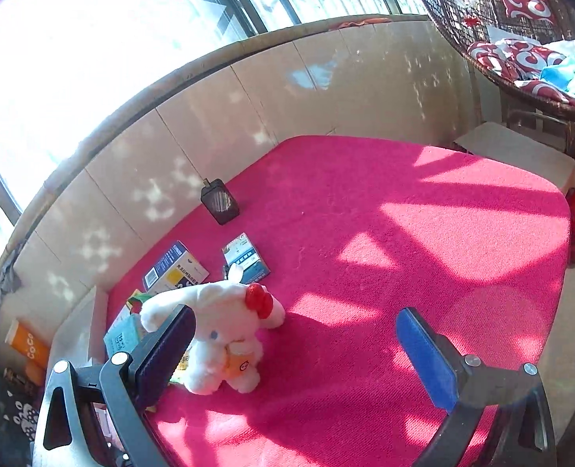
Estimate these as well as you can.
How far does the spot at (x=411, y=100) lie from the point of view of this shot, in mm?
820 millimeters
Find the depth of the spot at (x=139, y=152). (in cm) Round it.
43 centimeters
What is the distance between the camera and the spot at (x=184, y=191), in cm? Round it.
51 centimeters
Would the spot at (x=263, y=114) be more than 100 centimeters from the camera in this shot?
no
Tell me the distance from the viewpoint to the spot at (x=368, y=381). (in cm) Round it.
14 centimeters
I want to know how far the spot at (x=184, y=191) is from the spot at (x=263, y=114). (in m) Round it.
0.27 meters
